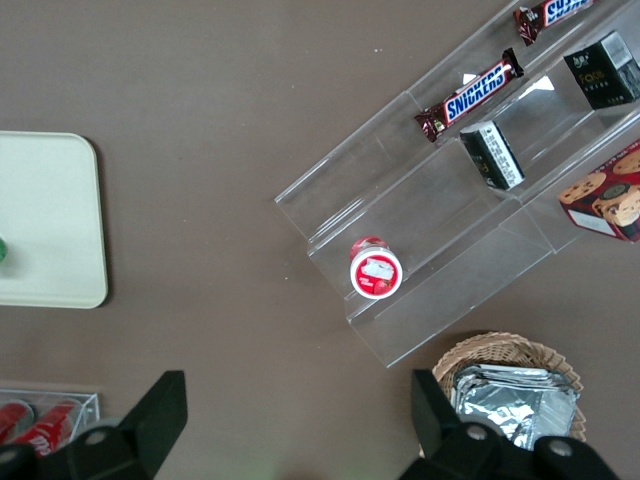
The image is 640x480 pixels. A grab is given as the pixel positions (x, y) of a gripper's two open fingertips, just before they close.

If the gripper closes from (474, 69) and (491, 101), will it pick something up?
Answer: Yes

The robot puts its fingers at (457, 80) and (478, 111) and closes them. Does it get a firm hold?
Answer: Yes

